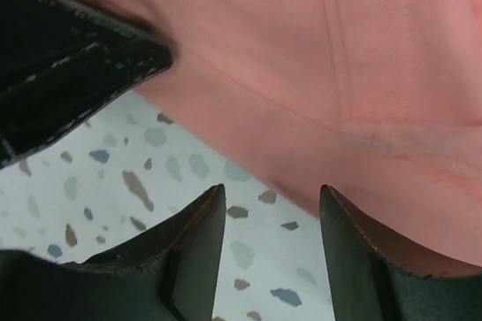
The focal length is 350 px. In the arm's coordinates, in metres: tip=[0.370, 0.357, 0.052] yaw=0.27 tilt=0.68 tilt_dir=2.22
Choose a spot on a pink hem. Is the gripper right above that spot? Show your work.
Pink hem: pixel (383, 41)
Going straight down, the gripper lands at: (289, 174)
Gap right in the picture ≈ 0.042 m
Gap up in the picture ≈ 0.063 m
Picture right, in the arm's axes = (cos(yaw), sin(yaw)) = (cos(0.27), sin(0.27)) = (0.964, 0.267)
Picture up, in the arm's axes = (-sin(yaw), cos(yaw)) = (-0.267, 0.964)
Move = gap right · picture right + gap up · picture up = 0.042 · (0.964, 0.267) + 0.063 · (-0.267, 0.964) = (0.024, 0.072) m
Target = tip + move = (0.370, 0.357) + (0.024, 0.072) = (0.394, 0.429) m
Distance to move = √(0.024² + 0.072²) = 0.076 m
Lined up (within 0.02 m)? 0.076 ≥ 0.02, so no
